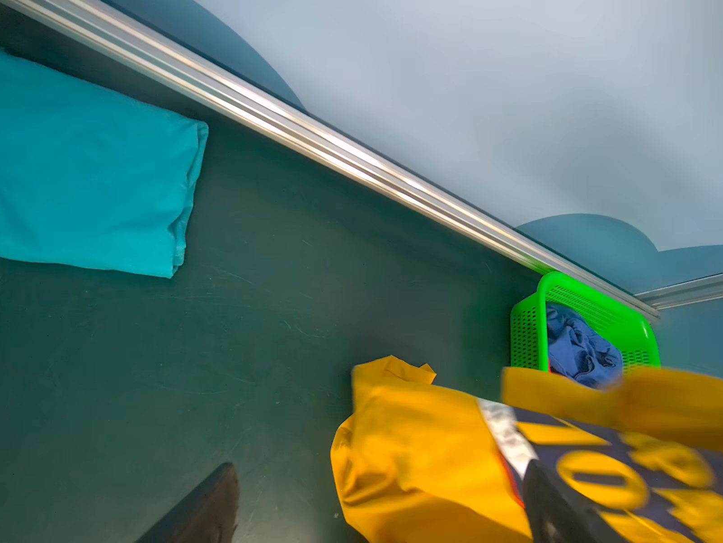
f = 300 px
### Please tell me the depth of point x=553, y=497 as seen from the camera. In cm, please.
7.1 cm.

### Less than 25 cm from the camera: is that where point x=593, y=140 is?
Nope.

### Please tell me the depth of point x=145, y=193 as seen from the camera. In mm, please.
345 mm.

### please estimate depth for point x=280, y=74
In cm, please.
38.5 cm.

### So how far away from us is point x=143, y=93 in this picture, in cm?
38.6 cm.

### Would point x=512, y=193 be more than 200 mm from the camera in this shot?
Yep.

